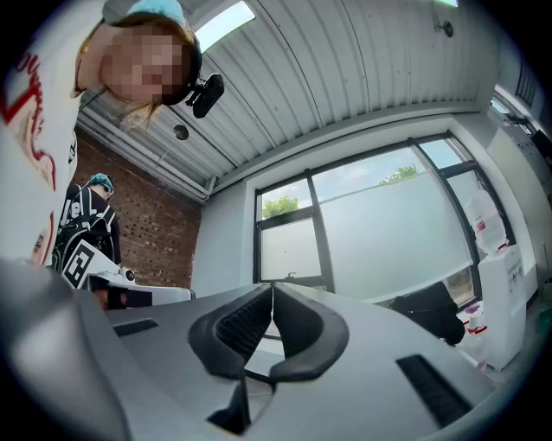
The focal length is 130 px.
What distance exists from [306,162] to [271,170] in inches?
21.48

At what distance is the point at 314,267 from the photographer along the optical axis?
1.397 m

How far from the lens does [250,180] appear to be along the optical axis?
2.056 meters

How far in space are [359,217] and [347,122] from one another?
1299 mm

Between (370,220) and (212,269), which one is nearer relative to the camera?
(370,220)

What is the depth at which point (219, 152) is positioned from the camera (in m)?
1.855

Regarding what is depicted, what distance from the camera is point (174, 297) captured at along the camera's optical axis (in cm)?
12.0

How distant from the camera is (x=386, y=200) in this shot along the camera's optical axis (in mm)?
1288

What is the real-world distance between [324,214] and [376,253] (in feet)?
2.480

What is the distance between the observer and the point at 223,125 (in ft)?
4.863

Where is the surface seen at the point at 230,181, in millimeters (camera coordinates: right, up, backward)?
(-806, 699, -2179)

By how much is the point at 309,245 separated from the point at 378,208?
0.939 m

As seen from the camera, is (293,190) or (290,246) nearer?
(290,246)

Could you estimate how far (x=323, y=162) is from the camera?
180.8 centimetres

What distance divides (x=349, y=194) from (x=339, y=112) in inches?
45.24

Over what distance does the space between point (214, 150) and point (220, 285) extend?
2.010 m

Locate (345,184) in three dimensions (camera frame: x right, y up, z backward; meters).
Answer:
(0.949, 0.483, -1.617)

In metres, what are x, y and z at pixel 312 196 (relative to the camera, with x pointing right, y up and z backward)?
(0.492, 0.317, -1.688)

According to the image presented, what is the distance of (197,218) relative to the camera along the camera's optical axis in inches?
89.28

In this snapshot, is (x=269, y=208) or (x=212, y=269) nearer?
(x=212, y=269)

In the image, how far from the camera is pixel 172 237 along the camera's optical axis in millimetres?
1739
